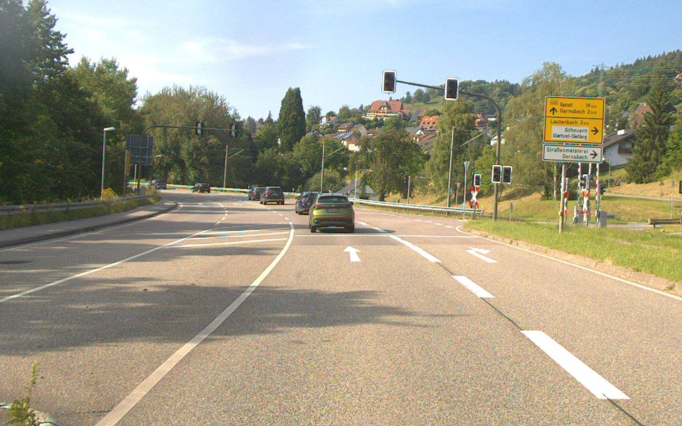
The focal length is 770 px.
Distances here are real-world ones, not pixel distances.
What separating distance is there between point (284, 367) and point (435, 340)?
1.95 metres

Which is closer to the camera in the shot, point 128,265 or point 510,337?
point 510,337

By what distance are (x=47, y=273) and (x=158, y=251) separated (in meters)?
5.24

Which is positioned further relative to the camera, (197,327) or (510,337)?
(197,327)

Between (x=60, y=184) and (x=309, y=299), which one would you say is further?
(x=60, y=184)

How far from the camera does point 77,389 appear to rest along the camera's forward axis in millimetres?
6037

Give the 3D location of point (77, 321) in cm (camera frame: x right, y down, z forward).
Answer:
(-306, 121, 925)

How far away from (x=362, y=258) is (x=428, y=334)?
9.62 metres

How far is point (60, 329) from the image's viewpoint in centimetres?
875

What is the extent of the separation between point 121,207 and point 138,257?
27.6 m

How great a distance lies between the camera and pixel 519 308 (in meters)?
10.3

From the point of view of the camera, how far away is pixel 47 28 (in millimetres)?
56130

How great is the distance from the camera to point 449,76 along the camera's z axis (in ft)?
115

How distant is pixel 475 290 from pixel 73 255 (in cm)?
1054

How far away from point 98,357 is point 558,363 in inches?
165

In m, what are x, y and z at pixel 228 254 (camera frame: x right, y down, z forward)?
(-2.72, 0.96, 18.98)

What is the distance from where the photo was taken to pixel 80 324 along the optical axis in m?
8.88

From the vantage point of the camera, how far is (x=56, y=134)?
56602mm

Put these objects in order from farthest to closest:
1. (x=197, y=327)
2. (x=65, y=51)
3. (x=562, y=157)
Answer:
(x=65, y=51) > (x=562, y=157) > (x=197, y=327)

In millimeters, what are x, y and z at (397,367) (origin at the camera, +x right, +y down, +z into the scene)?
(507, 1303, 6818)

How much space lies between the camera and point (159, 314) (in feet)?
32.0

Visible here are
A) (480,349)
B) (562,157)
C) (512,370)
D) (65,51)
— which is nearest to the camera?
(512,370)

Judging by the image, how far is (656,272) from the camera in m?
13.9
